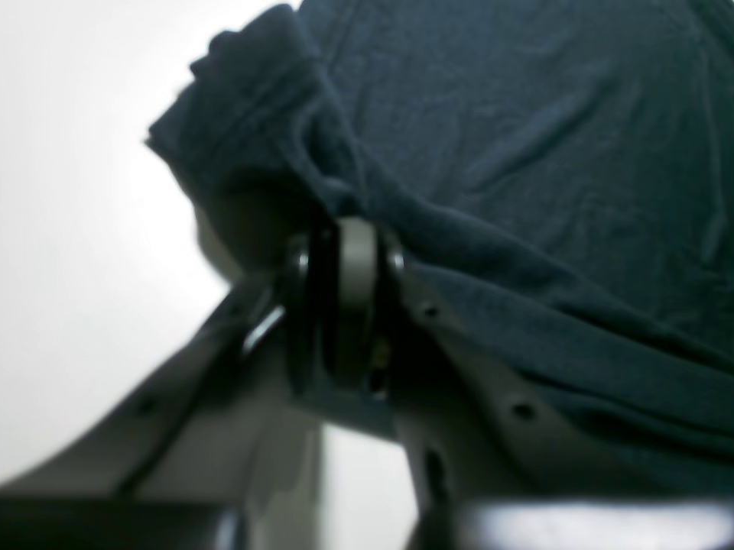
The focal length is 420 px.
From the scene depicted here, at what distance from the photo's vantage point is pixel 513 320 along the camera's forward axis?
0.638 feet

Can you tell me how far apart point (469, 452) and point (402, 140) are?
169mm

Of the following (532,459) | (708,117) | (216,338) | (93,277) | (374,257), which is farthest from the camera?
(708,117)

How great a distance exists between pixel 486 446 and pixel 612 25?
38.6 cm

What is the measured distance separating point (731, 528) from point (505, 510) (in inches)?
0.88

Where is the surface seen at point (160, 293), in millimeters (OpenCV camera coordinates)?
(-72, 6, 139)

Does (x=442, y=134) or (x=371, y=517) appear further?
(x=442, y=134)

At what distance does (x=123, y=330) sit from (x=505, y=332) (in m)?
0.154

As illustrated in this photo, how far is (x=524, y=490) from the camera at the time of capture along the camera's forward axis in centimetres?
5.2

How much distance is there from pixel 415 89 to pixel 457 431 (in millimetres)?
198

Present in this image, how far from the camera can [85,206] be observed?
13.7cm

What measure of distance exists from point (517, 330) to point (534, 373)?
21mm

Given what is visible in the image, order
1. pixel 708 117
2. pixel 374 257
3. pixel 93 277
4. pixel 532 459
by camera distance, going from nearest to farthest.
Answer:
1. pixel 532 459
2. pixel 374 257
3. pixel 93 277
4. pixel 708 117

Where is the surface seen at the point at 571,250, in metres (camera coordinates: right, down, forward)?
(0.109, -0.013, 0.231)

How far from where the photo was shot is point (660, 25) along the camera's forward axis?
367 mm

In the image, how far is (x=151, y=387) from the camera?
6.3 centimetres

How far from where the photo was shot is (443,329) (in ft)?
0.264

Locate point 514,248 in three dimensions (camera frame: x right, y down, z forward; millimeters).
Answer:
(70, -13, 205)

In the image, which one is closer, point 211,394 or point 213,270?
point 211,394

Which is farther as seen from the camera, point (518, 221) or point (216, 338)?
point (518, 221)

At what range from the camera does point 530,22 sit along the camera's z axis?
283 millimetres

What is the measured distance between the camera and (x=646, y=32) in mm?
352

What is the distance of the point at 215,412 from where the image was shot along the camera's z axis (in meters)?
0.067
